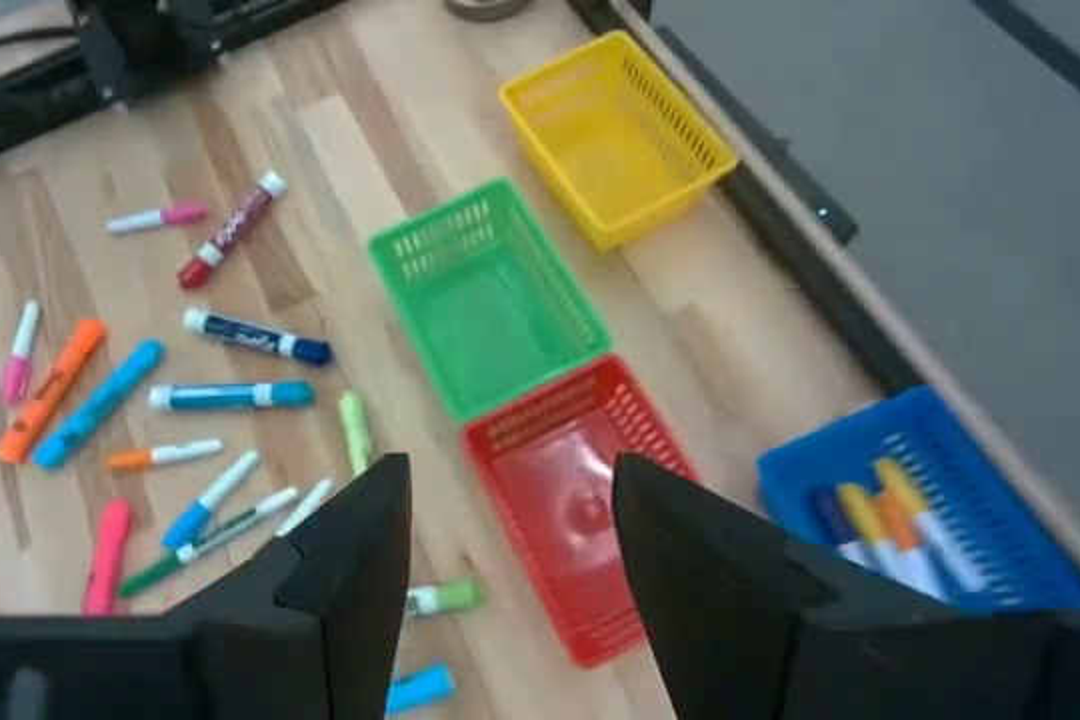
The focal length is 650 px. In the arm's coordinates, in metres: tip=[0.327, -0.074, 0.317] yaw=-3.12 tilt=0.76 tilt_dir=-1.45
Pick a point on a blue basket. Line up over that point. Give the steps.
Blue basket: pixel (909, 429)
Spot straight below the gripper: (517, 592)
Gap right in the image: about 0.243 m
Gap up in the image: about 0.091 m
Image right, in the arm's axes = (cos(yaw), sin(yaw)) = (cos(-3.12), sin(-3.12)) = (-1.000, -0.022)
Image up, in the arm's axes = (-sin(yaw), cos(yaw)) = (0.022, -1.000)
Move = gap right * image right + gap up * image up = 0.243 * (-1.000, -0.022) + 0.091 * (0.022, -1.000) = (-0.241, -0.096) m
Target = tip + move = (0.327, -0.074) + (-0.241, -0.096) = (0.086, -0.170) m
Length of the move = sqrt((-0.241)^2 + (-0.096)^2) = 0.259 m
Lined up already (within 0.02 m)? 0.259 >= 0.02, so no
